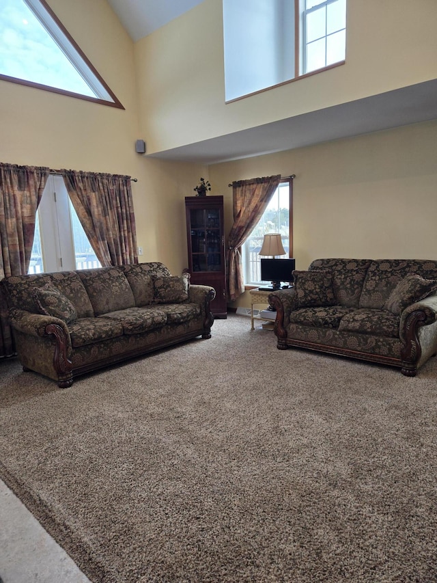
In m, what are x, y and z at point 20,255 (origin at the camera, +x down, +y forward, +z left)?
(-0.41, 4.37, 2.27)

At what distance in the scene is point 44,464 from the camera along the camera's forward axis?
2342 mm

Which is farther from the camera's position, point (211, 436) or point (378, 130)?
point (378, 130)

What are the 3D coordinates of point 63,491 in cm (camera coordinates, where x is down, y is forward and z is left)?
(110, 209, 85)

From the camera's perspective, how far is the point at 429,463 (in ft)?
7.27

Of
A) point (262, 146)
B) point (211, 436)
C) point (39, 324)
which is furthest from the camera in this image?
point (262, 146)

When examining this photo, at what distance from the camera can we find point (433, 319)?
3.38 m

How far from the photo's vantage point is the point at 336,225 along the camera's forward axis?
17.1 feet

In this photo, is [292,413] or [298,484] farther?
[292,413]

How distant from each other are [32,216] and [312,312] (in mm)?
3410

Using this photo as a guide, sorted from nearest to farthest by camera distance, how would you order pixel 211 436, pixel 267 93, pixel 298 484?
pixel 298 484 → pixel 211 436 → pixel 267 93

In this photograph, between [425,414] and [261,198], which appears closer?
[425,414]

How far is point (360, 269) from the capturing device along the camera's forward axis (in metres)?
4.57

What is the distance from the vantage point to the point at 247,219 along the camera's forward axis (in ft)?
19.9

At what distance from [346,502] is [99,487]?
51.9 inches

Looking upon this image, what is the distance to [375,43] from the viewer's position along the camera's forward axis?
3.36 meters

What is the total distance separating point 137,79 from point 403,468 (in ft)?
18.9

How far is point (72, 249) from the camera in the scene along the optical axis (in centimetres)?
500

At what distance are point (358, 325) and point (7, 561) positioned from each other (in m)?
3.32

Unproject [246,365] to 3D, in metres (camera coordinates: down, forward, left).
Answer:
(0.77, 3.95, -0.29)

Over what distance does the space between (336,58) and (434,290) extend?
10.3ft

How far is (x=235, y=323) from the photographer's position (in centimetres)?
584

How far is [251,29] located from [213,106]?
118cm
